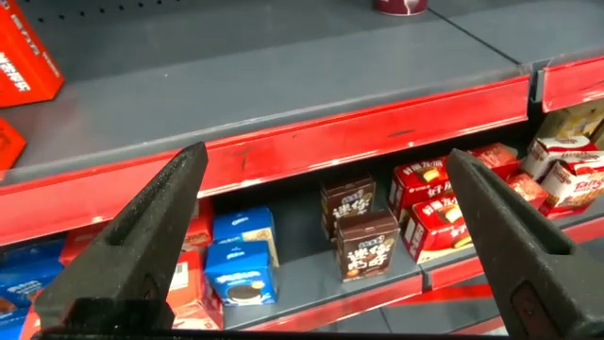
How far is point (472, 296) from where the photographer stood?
92.3 cm

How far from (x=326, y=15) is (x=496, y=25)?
189mm

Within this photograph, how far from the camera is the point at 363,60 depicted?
0.311m

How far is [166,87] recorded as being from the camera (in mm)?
299

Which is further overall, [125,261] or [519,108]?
[519,108]

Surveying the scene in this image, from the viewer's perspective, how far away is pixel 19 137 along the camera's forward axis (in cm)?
24.2

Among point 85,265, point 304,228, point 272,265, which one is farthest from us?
point 304,228

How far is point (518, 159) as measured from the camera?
63.1cm

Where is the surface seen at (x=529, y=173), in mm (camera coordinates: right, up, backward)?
(474, 4, -648)

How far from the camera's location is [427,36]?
1.112ft

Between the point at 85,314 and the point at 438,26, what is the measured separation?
1.306 feet

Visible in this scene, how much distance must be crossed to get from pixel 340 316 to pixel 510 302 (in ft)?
1.762

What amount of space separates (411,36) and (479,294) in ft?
2.841

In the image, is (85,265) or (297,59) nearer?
(85,265)

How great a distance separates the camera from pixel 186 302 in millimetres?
428

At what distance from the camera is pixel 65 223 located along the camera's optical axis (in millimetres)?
233

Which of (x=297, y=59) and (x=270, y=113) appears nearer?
(x=270, y=113)

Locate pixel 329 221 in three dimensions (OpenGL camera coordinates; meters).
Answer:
(0.060, -0.086, -0.591)

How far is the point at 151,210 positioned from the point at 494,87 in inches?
11.51

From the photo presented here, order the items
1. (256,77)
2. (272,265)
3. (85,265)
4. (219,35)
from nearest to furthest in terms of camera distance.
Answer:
(85,265), (256,77), (219,35), (272,265)

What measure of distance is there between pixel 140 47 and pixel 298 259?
0.443m

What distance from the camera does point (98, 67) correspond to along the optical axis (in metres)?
0.332

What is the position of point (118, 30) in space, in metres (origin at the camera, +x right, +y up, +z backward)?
(-0.215, 0.174, -0.387)
